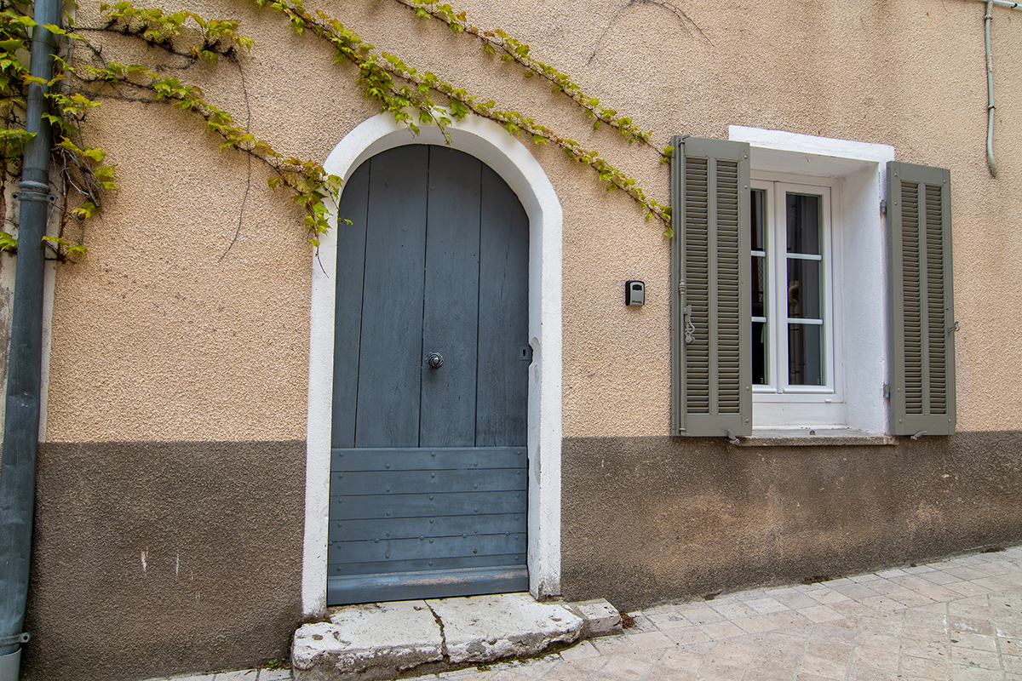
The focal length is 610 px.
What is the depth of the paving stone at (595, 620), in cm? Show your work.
Edges: (568, 604), (622, 631)
Physical size ~ 29.5 cm
Size in the image = sqrt((622 - 568)**2 + (631 - 604)**2) = 60 px
Distance from the camera = focal length * physical size / size in the image = 610 * 29.5 / 60 = 299.9 cm
